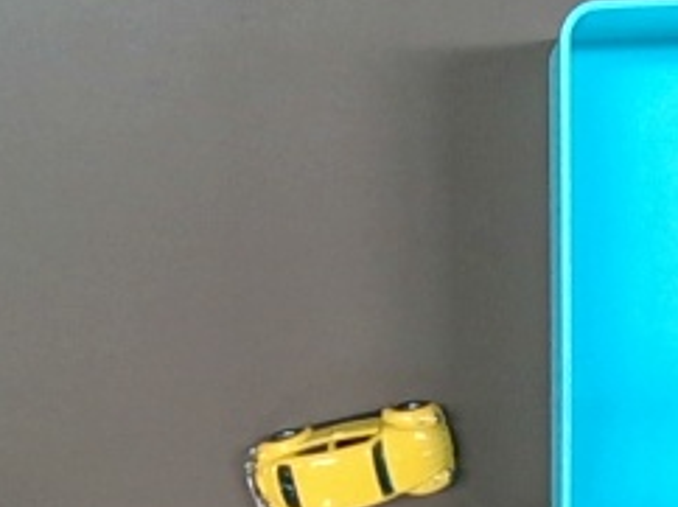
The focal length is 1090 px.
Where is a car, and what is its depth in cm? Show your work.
Location: (368, 460)
Edges: (248, 487), (452, 439)
Span in pixels = √((452 - 248)² + (487 - 439)²) = 210 px
Real span ≈ 11.1 cm
Distance from the camera = focal length × real span / span in pixels = 1090 × 11.1 / 210 = 57.6 cm
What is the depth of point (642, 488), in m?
0.588
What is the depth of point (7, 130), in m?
0.555
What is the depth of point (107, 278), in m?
0.572
